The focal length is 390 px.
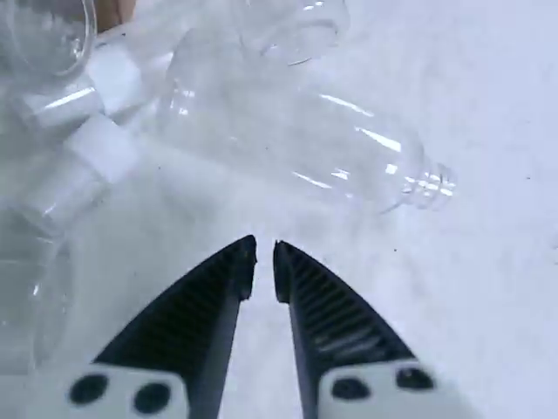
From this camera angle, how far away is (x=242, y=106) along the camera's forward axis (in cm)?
17.8

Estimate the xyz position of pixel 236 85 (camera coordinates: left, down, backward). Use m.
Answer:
(0.023, -0.056, -0.178)

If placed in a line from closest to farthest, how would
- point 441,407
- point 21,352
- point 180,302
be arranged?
point 441,407 → point 180,302 → point 21,352

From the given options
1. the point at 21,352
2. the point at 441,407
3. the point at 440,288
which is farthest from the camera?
the point at 440,288

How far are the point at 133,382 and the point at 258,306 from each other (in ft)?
0.320

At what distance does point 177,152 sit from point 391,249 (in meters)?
0.108

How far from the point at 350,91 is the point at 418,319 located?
0.376ft

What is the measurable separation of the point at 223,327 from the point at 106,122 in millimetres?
87

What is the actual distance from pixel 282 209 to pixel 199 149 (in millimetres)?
45

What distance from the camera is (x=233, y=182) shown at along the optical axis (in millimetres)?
173

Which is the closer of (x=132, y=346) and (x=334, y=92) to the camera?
(x=132, y=346)

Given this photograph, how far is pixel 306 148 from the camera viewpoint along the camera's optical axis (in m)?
0.183

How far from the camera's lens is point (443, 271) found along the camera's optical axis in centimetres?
19.4

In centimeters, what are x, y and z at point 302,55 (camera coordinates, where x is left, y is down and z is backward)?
(-0.7, -7.4, -18.9)

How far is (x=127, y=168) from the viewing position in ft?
0.471

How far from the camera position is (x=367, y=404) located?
7.2cm

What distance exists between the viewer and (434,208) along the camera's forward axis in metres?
0.197

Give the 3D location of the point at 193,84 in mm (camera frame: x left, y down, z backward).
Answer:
(41, -55, -173)

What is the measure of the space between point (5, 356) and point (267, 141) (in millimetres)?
132

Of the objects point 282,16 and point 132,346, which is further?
point 282,16

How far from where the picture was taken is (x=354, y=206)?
0.186m

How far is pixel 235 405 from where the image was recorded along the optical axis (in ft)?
0.529
